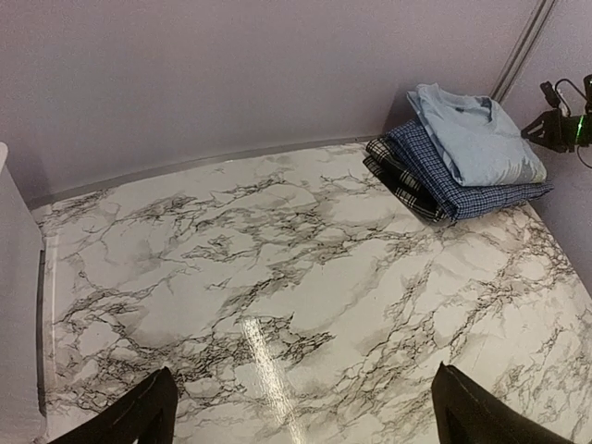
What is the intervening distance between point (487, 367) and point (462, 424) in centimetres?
37.7

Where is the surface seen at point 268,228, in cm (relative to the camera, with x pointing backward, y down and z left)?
(-43.8, 0.0, 4.7)

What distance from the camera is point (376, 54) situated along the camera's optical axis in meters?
0.456

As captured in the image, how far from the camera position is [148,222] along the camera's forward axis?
41.2cm

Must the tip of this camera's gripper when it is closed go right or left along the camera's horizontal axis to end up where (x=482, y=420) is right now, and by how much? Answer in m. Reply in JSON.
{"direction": "right", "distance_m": 0.045}

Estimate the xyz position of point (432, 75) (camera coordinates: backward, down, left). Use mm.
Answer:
(-534, -304, -260)

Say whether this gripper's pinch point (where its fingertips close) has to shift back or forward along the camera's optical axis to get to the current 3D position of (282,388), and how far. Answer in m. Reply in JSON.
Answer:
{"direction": "forward", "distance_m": 0.223}

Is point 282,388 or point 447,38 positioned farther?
point 447,38

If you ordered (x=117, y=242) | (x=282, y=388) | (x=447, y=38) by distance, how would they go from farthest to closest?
(x=447, y=38), (x=117, y=242), (x=282, y=388)

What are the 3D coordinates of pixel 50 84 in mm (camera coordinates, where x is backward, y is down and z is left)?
(-289, -190, 333)

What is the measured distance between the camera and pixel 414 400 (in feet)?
1.056

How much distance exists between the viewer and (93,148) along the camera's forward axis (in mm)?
399

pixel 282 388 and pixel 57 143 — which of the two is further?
pixel 57 143

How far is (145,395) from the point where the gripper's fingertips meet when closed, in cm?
5.0

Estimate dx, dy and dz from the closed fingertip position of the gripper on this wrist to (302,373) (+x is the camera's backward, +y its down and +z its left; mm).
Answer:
(-236, 111, 1)

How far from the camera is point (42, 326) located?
11.56 inches

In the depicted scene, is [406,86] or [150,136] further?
[406,86]

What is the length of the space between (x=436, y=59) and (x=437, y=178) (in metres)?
0.256

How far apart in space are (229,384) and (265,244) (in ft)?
0.621

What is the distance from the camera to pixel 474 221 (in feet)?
1.680

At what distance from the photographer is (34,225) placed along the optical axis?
327 mm

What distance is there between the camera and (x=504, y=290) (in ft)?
1.423

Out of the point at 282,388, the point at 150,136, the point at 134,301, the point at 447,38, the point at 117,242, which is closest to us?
the point at 282,388

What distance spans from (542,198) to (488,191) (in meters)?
0.293

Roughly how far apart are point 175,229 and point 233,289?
0.123 m

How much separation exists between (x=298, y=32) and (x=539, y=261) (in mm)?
587

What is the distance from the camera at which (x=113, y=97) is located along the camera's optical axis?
353mm
